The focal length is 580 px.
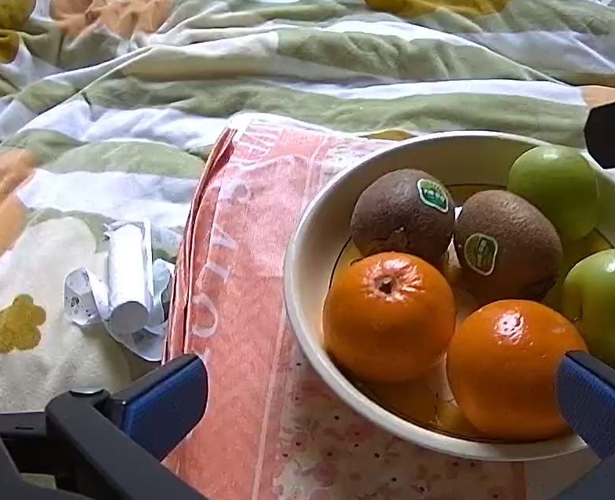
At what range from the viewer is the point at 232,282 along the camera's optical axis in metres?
0.314

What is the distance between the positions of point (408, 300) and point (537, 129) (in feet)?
1.617

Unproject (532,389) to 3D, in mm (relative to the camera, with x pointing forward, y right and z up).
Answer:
(205, 84, -54)

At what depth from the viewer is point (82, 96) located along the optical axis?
81.6cm

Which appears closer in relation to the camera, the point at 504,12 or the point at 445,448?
the point at 445,448

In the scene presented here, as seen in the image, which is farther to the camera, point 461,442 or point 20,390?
point 20,390

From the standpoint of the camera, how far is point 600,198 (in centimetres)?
29.6

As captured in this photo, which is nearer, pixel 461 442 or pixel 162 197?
pixel 461 442

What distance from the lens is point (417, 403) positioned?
0.246 meters

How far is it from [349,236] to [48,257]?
42.6 cm

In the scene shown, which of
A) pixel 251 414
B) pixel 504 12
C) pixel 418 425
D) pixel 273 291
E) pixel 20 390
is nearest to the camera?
pixel 418 425

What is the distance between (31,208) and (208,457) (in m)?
0.528

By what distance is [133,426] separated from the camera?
0.359 ft

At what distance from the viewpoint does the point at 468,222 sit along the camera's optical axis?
270mm

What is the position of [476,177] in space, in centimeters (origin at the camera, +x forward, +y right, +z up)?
(33.3, 9.9, 4.3)

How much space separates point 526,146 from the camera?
0.319 m

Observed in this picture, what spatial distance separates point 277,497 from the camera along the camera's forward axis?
23.4 cm

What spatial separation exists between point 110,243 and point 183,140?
0.190 meters

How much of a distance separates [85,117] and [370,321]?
692 mm

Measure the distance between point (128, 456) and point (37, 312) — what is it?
53.6 cm

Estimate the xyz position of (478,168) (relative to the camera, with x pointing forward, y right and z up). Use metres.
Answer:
(0.331, 0.100, 0.048)

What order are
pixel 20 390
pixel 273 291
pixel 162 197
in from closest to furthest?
pixel 273 291 → pixel 20 390 → pixel 162 197

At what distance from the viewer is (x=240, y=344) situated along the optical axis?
0.944ft
